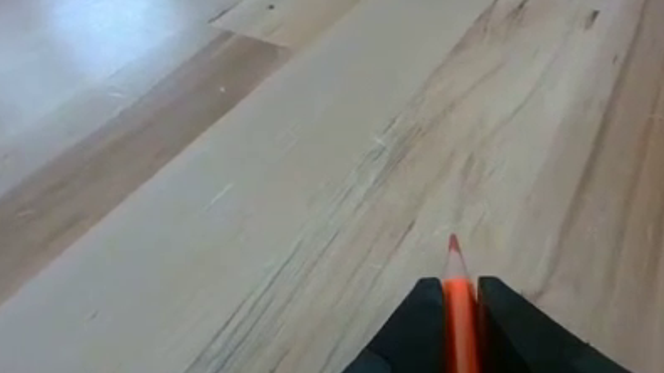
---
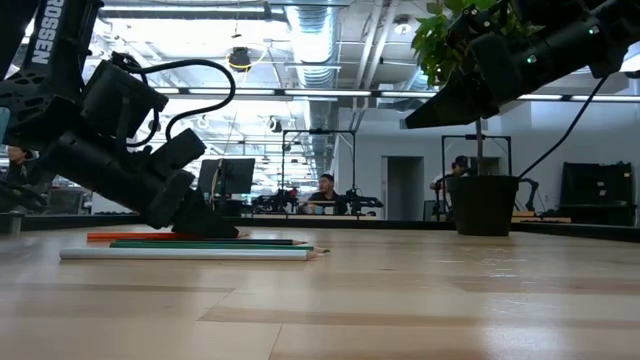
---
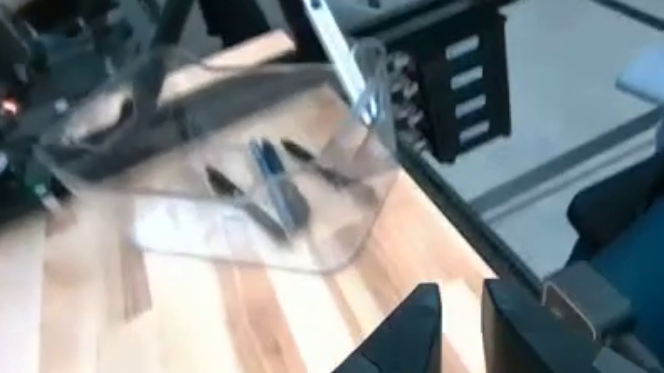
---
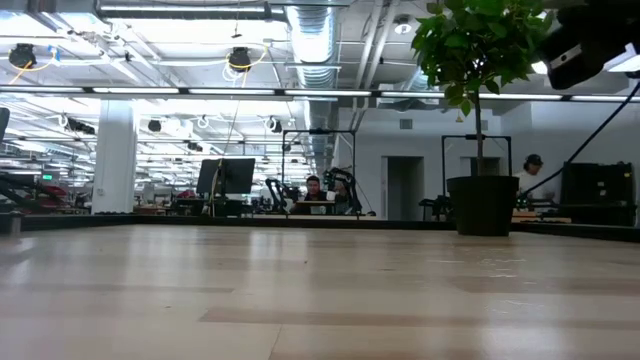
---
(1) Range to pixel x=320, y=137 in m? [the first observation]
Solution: 0.150 m
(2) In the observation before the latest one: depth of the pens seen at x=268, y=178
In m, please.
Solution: 0.499 m
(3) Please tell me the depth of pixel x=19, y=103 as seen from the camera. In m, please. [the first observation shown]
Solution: 0.169 m
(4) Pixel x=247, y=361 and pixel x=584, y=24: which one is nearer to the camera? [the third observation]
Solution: pixel x=247, y=361
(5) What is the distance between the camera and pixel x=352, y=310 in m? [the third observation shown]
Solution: 0.374 m
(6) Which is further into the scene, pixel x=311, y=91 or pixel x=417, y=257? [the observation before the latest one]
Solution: pixel x=311, y=91
